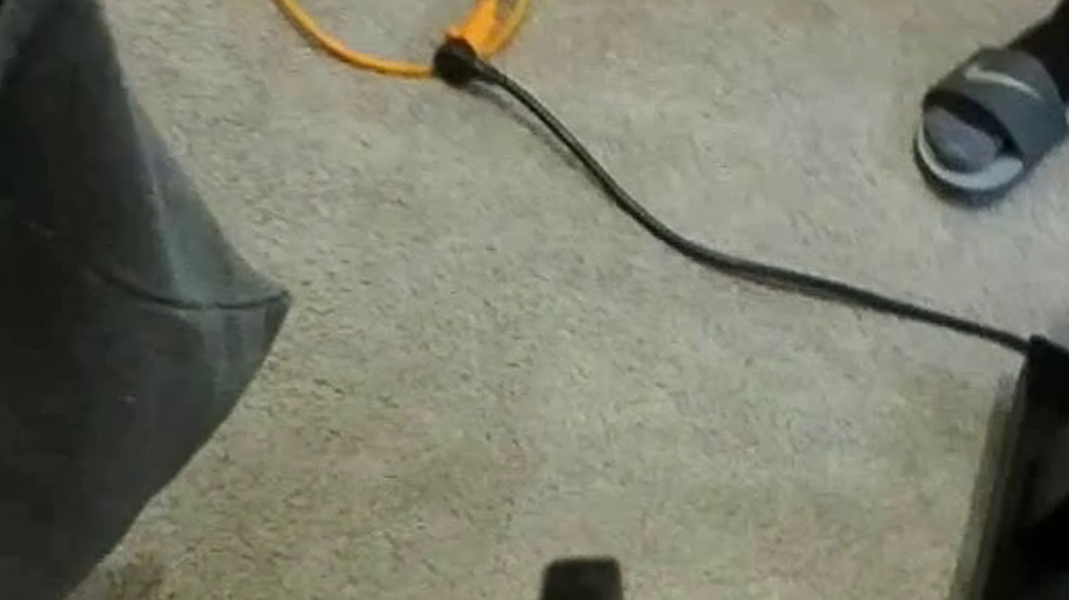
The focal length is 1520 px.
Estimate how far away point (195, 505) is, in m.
1.005
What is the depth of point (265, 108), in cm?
117.3
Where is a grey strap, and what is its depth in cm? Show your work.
Pixel: (1001, 92)
Endpoints: (960, 68), (1065, 130)
Span in pixels = √((1065 - 960)² + (130 - 68)²) = 122 px
Real span ≈ 11.3 cm
Depth = focal length · real span / span in pixels = 1520 · 11.3 / 122 = 140.8 cm
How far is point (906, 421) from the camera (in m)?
1.252
